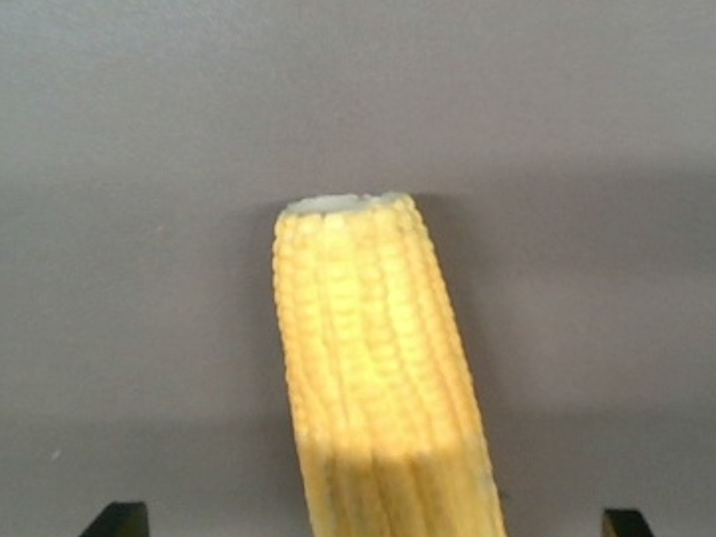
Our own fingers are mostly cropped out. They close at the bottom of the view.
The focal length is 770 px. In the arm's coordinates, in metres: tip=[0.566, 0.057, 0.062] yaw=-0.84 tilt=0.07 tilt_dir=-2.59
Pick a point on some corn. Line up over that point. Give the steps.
Corn: at (388, 464)
Where the gripper would land: (387, 480)
Error right in the image ≈ 0.001 m
Error up in the image ≈ 0.004 m
Image right, in the arm's axes = (cos(yaw), sin(yaw)) = (cos(-0.84), sin(-0.84)) = (0.667, -0.745)
Image up, in the arm's axes = (-sin(yaw), cos(yaw)) = (0.745, 0.667)
Move = error right × image right + error up × image up = 0.001 × (0.667, -0.745) + 0.004 × (0.745, 0.667) = (0.004, 0.002) m
New position = tip + move = (0.566, 0.057) + (0.004, 0.002) = (0.570, 0.059) m
Length of the move = √(0.004² + 0.002²) = 0.004 m
Lined up before the move (within 0.02 m)? 0.004 < 0.02, so yes
